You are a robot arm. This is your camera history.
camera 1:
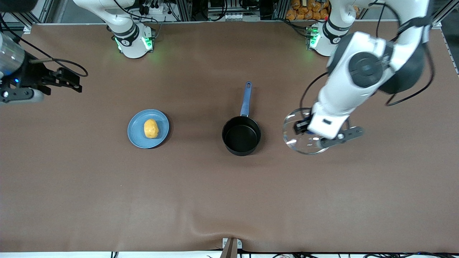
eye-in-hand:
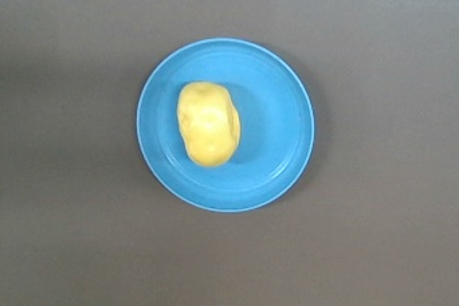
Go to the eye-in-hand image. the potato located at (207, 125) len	90 millimeters.
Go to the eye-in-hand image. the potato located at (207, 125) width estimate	63 millimeters.
